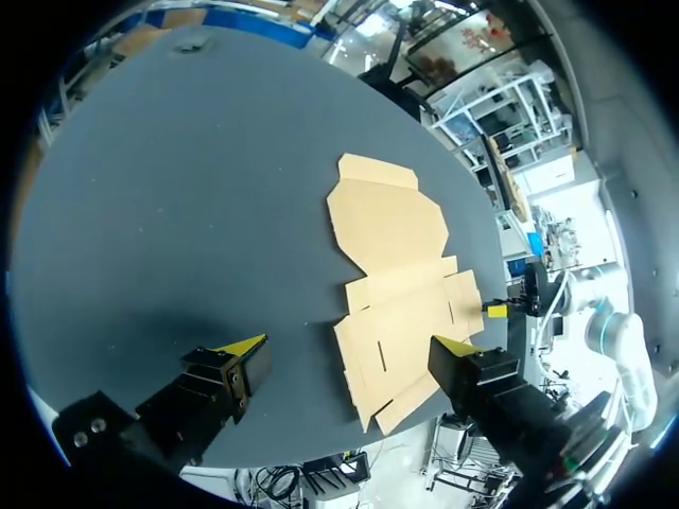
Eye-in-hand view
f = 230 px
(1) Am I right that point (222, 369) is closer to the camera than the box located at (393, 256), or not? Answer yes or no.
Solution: yes
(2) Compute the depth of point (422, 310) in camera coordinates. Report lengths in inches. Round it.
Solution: 13 inches
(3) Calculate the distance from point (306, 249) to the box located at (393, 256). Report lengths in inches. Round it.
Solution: 5 inches
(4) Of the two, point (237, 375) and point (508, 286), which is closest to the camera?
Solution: point (237, 375)
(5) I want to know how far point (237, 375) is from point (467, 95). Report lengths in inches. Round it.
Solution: 134 inches
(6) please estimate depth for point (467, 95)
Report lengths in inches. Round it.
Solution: 80 inches
